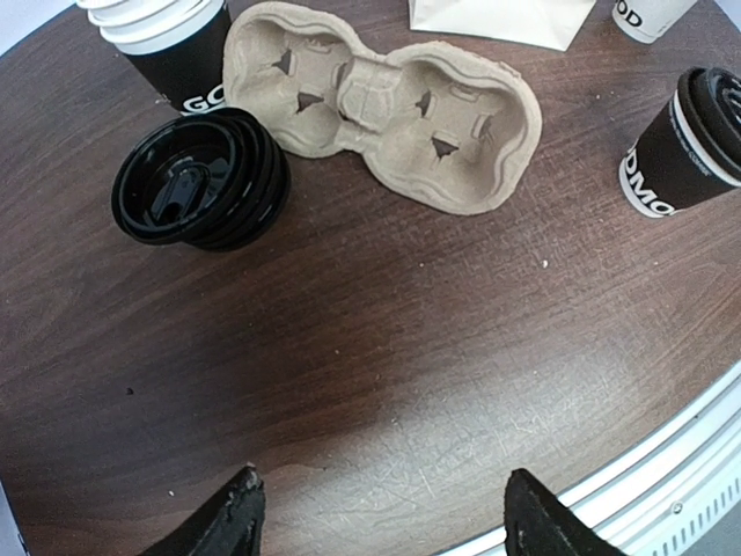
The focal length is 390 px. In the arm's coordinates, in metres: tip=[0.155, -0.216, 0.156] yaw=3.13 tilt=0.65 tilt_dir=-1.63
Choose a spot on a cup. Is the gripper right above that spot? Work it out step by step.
Cup: at (683, 162)
Going straight down, the gripper lands at: (375, 425)
Error right in the image ≈ 0.196 m
Error up in the image ≈ 0.155 m
Image right, in the arm's axes = (cos(yaw), sin(yaw)) = (cos(3.13), sin(3.13)) = (-1.000, 0.012)
Image up, in the arm's axes = (-sin(yaw), cos(yaw)) = (-0.012, -1.000)
Move = error right × image right + error up × image up = 0.196 × (-1.000, 0.012) + 0.155 × (-0.012, -1.000) = (-0.198, -0.153) m
Goal = tip + move = (0.155, -0.216) + (-0.198, -0.153) = (-0.043, -0.369) m
Length of the move = √((-0.198)² + (-0.153)²) = 0.250 m
Lined up (within 0.02 m)? 0.250 ≥ 0.02, so no
